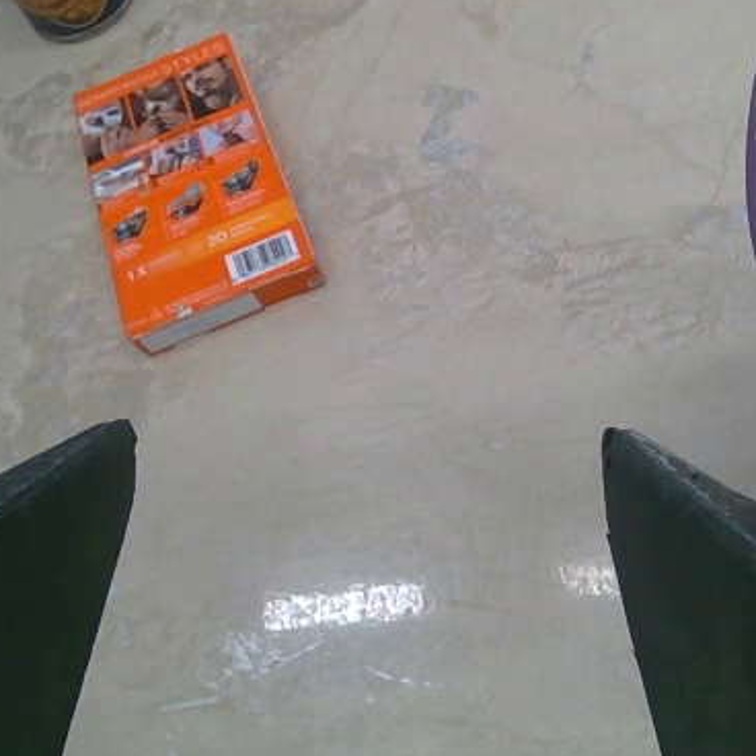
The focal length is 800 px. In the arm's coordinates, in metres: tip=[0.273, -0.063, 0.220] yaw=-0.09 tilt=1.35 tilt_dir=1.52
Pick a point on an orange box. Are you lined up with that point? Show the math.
Orange box: pixel (206, 243)
Spot straight below the gripper: (475, 611)
Offset right in the image ≈ -0.125 m
Offset up in the image ≈ 0.173 m
Image right, in the arm's axes = (cos(yaw), sin(yaw)) = (cos(-0.09), sin(-0.09)) = (0.996, -0.090)
Image up, in the arm's axes = (-sin(yaw), cos(yaw)) = (0.090, 0.996)
Move = offset right * image right + offset up * image up = -0.125 * (0.996, -0.090) + 0.173 * (0.090, 0.996) = (-0.109, 0.184) m
Target = tip + move = (0.273, -0.063) + (-0.109, 0.184) = (0.164, 0.121) m
Distance to move = sqrt((-0.109)^2 + 0.184^2) = 0.214 m
Lined up (within 0.02 m)? 0.214 >= 0.02, so no
